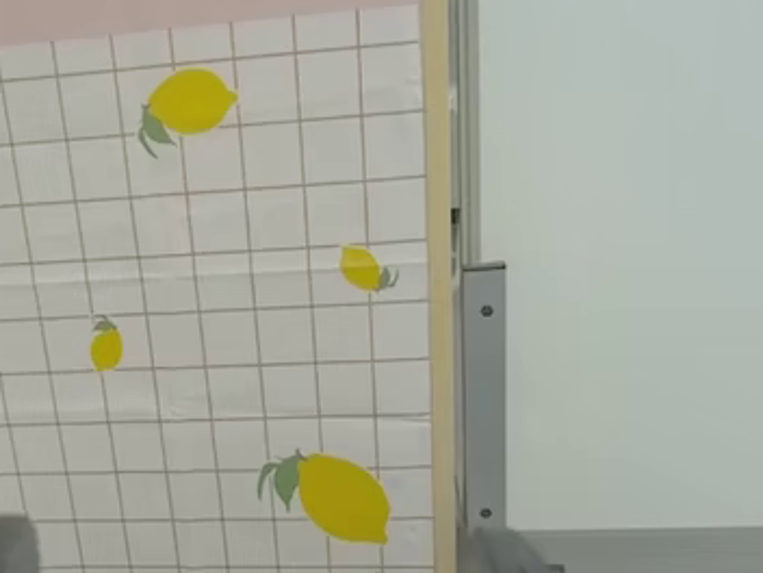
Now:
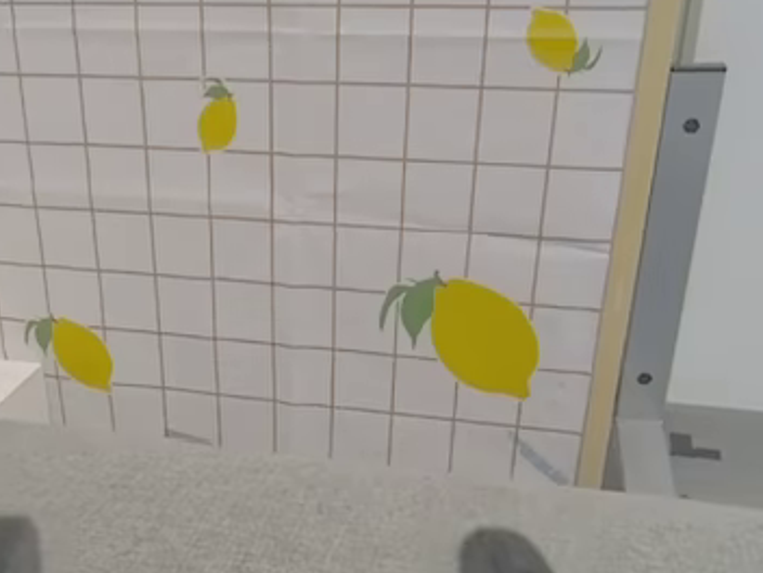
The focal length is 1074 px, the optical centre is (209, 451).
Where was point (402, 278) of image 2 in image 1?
[270, 457]
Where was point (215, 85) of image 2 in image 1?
[102, 320]
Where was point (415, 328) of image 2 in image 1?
[287, 496]
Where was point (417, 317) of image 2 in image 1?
[287, 487]
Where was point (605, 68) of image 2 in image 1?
[404, 285]
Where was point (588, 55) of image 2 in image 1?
[389, 276]
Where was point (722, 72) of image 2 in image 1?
[504, 269]
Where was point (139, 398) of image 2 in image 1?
out of view
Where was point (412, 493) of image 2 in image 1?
out of view
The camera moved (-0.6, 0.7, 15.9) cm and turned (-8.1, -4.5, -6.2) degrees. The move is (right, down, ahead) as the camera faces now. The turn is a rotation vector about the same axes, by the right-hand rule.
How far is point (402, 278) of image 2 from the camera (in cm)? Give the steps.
Match in image 1: (270, 457)
Lens distortion: small
With the camera's turn undone = (270, 457) rotated by (8.1, 4.5, 6.2) degrees = (363, 315)
Disparity in x = 363 - 402 = -39 px
Pixels from centre = 363 - 209 = 154 px
Depth = (focal length * move right - pixels from centre * move ahead) / disparity = (1074 * (-0.6) - 154 * 15.9) / (-39) = (-644.4 - 2448.6) / (-39) = -3093 / (-39) = 79.3 cm
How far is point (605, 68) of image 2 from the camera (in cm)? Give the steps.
Match in image 1: (404, 285)
Lens distortion: small
With the camera's turn undone = (404, 285) rotated by (8.1, 4.5, 6.2) degrees = (527, 149)
Disparity in y = 149 - 68 = 81 px
Pixels from centre = 149 - 451 = -302 px
Depth = (focal length * move down - pixels from centre * move ahead) / disparity = (1074 * 0.7 - (-302) * 15.9) / 81 = (751.8 - (-4801.8)) / 81 = 5553.6 / 81 = 68.6 cm
